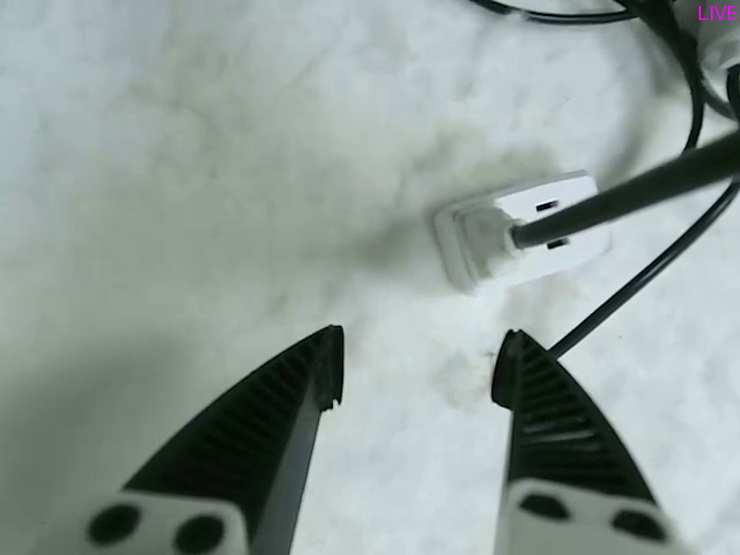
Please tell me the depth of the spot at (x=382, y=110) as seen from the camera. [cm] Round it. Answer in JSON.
{"answer_cm": 18}
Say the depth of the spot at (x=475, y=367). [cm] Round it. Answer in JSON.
{"answer_cm": 18}
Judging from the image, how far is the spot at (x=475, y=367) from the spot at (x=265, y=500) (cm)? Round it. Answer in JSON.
{"answer_cm": 11}
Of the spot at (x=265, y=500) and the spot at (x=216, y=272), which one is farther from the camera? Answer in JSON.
{"answer": "spot at (x=216, y=272)"}
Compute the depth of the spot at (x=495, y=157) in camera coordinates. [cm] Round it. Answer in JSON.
{"answer_cm": 18}
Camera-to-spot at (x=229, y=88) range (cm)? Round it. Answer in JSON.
{"answer_cm": 18}
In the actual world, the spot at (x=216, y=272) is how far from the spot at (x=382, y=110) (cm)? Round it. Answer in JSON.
{"answer_cm": 8}
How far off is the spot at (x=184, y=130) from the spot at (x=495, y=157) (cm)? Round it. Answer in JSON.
{"answer_cm": 11}
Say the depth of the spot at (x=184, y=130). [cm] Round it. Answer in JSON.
{"answer_cm": 17}
